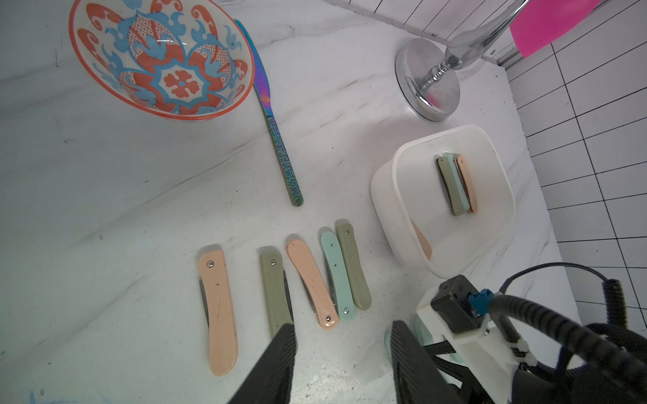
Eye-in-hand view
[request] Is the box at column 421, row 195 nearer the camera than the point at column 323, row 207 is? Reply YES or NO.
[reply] NO
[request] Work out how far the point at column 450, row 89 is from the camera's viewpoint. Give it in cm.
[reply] It's 43.3 cm away.
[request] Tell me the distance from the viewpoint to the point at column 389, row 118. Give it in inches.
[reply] I'd say 14.6 in.
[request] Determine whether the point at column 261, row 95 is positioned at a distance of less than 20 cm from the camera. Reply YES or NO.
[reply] NO
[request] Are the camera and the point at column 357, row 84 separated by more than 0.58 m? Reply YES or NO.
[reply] NO
